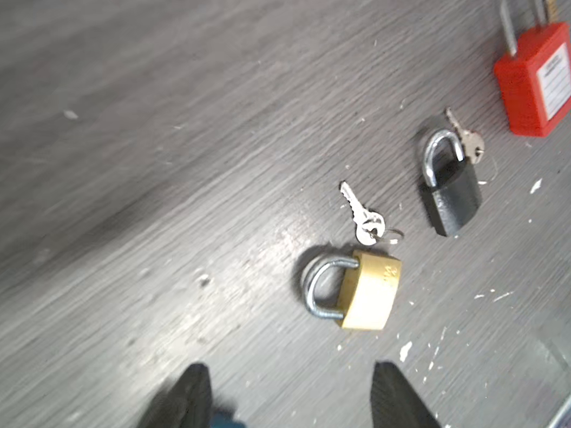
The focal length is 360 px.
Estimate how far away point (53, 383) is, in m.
0.12
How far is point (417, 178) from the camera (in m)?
0.19
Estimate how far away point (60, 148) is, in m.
0.11
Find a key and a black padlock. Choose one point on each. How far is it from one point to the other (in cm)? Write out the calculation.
Key: at (472, 139), depth ≈ 20.1 cm
Black padlock: at (450, 191), depth ≈ 18.4 cm
Offset across the image ≈ 3.3 cm
Depth offset = 20.1 − 18.4 = 1.7 cm
Straight-line distance = √(offset across the image² + depth offset²) = √(3.3² + 1.7²) = 3.7 cm
